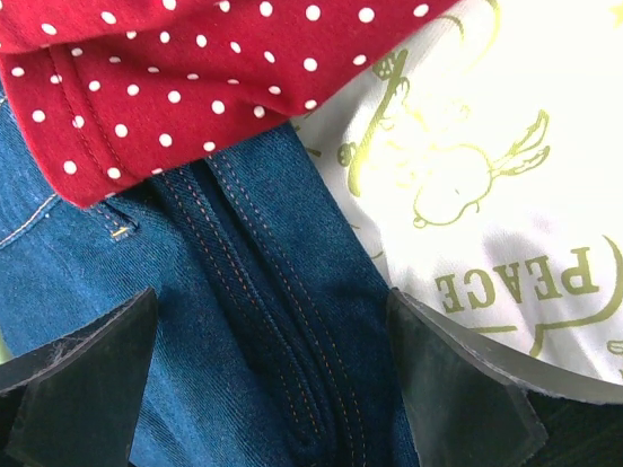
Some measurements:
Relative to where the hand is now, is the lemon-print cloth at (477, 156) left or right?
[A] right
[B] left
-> A
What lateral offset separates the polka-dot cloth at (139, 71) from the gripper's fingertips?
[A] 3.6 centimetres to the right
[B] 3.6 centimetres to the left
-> B
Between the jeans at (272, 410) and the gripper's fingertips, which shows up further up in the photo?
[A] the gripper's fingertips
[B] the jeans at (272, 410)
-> A
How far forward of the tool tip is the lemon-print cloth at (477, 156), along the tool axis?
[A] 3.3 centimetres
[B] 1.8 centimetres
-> B
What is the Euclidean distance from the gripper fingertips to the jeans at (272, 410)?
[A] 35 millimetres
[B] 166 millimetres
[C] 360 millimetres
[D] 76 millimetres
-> A
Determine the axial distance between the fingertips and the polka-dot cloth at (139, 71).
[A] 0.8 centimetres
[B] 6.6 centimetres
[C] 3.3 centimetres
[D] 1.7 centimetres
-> C
